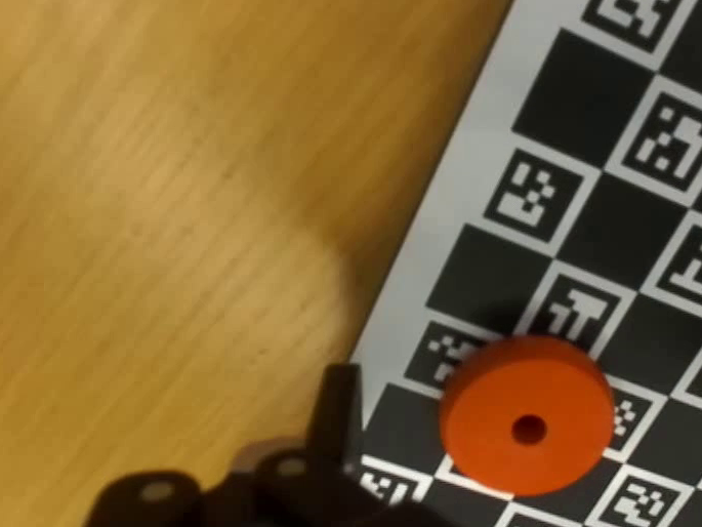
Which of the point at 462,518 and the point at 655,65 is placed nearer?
the point at 655,65

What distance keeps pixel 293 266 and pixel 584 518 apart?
9.2 cm

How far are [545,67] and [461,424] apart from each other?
7.3cm

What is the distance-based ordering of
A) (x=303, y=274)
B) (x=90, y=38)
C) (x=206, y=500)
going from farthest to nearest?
1. (x=303, y=274)
2. (x=90, y=38)
3. (x=206, y=500)

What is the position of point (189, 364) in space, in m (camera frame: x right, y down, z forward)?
(-0.038, 0.024, 0.180)

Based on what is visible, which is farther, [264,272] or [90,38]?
[264,272]

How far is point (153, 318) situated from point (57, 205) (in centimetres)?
3.1

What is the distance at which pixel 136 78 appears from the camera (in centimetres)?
15.0

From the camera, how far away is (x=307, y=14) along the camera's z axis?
0.464 ft

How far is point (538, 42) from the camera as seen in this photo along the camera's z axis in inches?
5.20

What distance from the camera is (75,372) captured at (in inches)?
7.23

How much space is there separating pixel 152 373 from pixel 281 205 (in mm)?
55

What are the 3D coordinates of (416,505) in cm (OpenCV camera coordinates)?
(0.9, 3.1, 9.6)

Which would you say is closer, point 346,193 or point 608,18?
point 608,18

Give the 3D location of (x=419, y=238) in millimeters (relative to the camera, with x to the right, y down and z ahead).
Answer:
(14, -5, 148)

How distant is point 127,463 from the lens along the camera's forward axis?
0.196 meters

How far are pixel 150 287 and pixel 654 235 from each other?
10.8 cm

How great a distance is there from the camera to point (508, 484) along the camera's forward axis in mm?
160

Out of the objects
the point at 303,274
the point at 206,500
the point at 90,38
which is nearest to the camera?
the point at 206,500

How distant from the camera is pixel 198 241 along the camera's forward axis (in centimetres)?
16.5

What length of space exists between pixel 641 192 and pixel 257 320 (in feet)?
0.287

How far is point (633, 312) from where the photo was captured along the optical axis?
153mm

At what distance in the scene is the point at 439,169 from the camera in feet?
0.467
